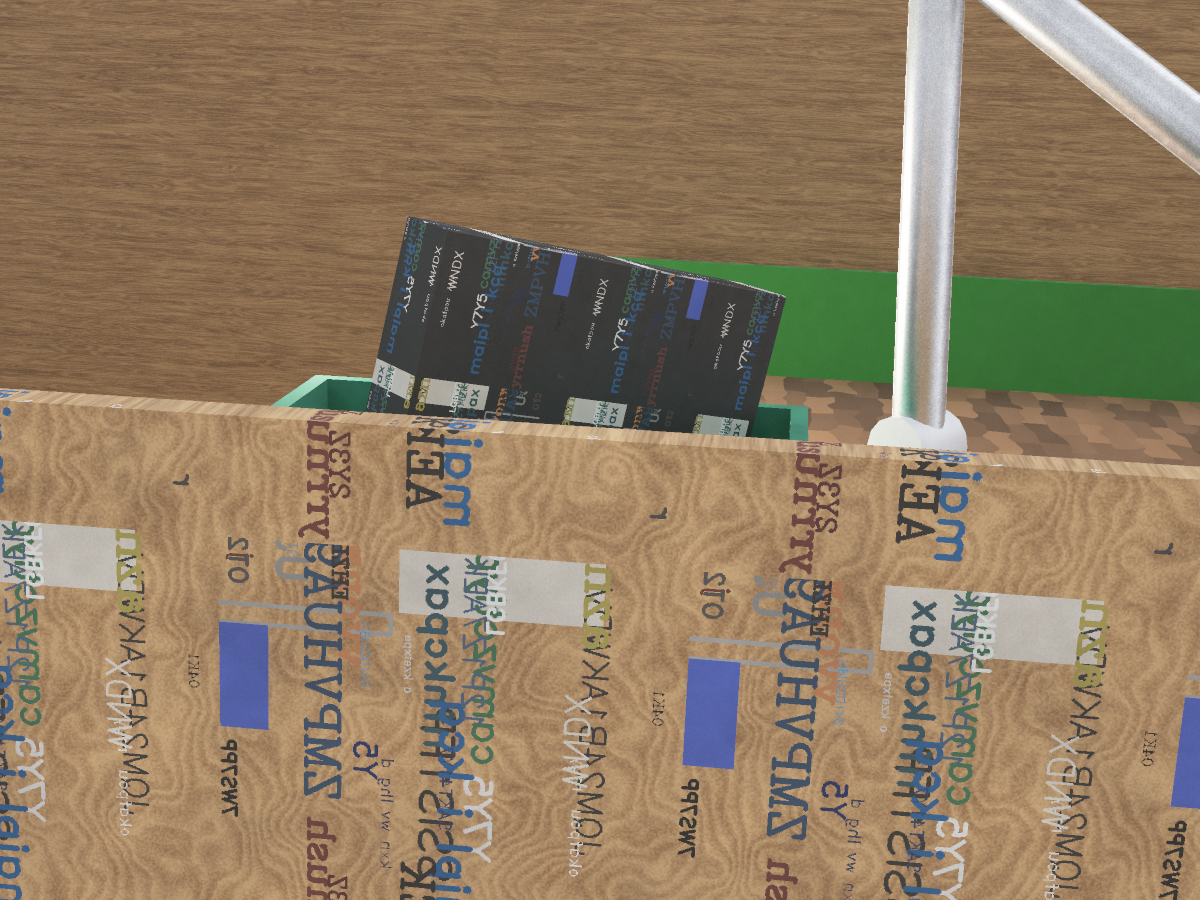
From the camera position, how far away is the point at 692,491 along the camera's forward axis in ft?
2.018

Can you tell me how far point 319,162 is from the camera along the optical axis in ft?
14.217

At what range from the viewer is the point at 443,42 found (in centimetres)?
421.4

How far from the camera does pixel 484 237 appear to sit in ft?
3.639

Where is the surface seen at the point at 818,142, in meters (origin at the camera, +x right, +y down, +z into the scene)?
(0.532, -0.748, 4.127)

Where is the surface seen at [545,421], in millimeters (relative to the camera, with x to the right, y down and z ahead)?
(-38, -20, 1179)

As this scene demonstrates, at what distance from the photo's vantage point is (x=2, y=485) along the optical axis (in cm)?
64.4

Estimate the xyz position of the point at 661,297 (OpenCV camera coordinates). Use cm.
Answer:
(4.4, -10.9, 120.9)

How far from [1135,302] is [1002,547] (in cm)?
203.9

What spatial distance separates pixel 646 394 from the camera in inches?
48.25

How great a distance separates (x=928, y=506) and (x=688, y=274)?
0.665 metres

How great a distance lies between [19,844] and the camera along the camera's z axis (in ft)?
2.231

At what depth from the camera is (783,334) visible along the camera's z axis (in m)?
2.592

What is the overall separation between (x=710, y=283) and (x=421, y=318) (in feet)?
0.773

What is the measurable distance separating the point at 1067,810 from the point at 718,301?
0.666 meters

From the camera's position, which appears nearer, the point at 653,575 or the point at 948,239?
the point at 653,575

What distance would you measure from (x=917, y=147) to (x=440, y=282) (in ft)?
1.491

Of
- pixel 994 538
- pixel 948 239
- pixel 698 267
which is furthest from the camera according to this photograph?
pixel 698 267

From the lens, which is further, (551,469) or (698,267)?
(698,267)

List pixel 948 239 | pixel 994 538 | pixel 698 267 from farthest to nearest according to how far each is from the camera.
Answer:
pixel 698 267 → pixel 948 239 → pixel 994 538

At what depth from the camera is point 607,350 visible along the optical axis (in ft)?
3.917

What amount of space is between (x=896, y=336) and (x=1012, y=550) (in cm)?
80.4

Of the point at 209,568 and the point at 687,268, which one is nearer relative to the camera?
the point at 209,568
